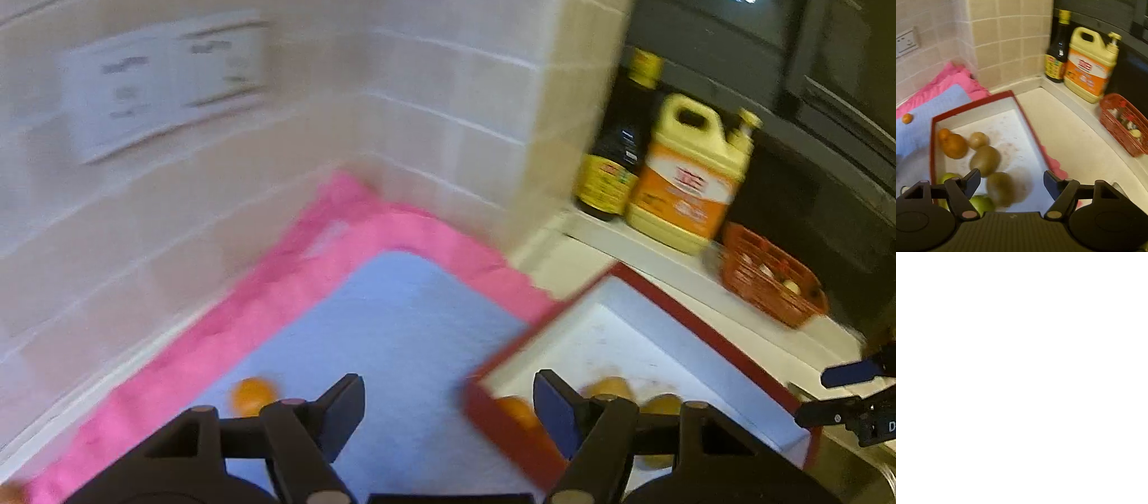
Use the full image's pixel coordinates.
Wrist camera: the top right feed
### Is the blurred kiwi at (x=1004, y=188) small enough across to fit a 9 centimeters opening? Return a boolean.
True

### Please tell me the depth of the blurred kiwi at (x=1004, y=188) as seen from the camera. Tell me briefly.
23.7 centimeters from the camera.

### Range to the red basket at (x=1128, y=126)? Tell me briefly.
About 31.5 centimeters.

